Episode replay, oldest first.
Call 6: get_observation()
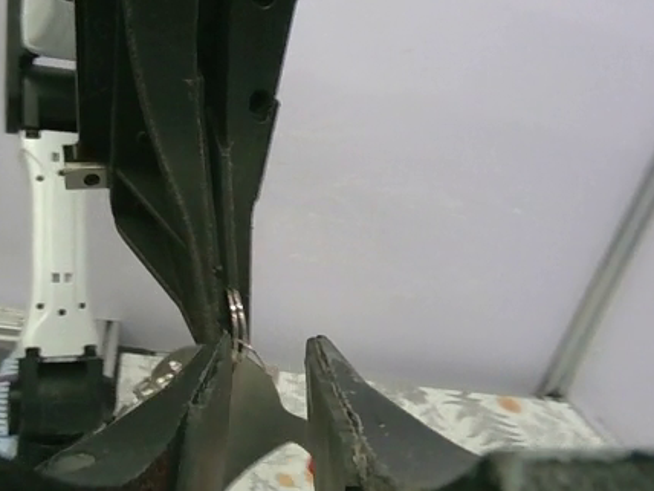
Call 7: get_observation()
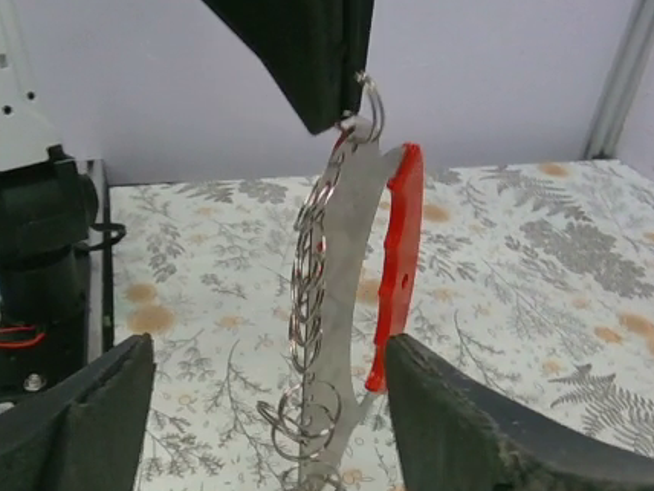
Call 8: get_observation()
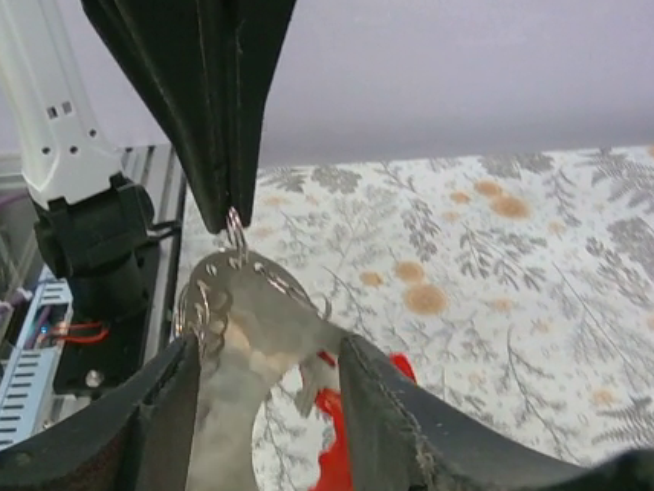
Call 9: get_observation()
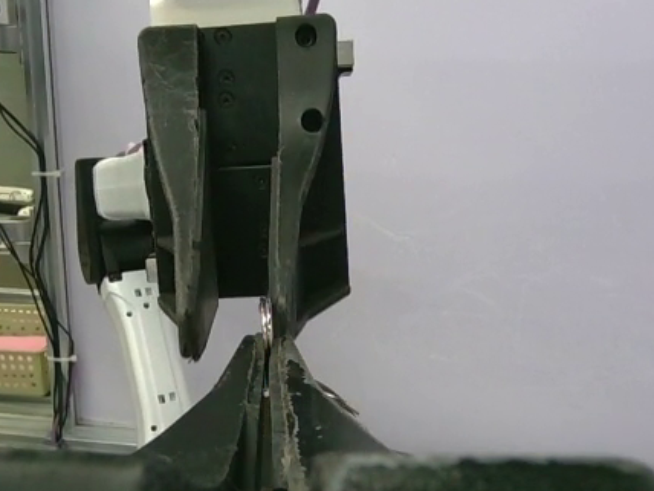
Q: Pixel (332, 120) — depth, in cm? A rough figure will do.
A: 21cm
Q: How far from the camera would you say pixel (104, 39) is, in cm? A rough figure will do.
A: 73cm
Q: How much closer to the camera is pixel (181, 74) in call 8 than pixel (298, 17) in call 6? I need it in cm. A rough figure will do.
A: 60cm
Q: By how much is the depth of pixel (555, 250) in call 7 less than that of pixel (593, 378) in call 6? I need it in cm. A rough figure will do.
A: 32cm
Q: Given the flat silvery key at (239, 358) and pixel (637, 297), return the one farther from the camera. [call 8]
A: pixel (637, 297)
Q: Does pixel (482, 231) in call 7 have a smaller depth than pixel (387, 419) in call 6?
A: no
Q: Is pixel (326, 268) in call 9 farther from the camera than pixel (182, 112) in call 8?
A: yes
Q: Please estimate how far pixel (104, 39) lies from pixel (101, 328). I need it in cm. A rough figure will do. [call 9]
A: 39cm
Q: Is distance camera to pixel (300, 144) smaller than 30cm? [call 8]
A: no
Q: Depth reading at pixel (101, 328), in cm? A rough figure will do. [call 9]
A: 82cm
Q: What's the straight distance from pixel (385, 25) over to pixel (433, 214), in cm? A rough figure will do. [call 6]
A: 27cm
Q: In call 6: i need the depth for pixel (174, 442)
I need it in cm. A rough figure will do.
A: 8cm
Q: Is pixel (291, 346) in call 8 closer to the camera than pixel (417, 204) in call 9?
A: yes
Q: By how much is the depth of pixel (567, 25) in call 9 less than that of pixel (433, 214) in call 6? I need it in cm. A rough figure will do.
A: 15cm
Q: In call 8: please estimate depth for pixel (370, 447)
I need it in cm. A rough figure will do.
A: 10cm
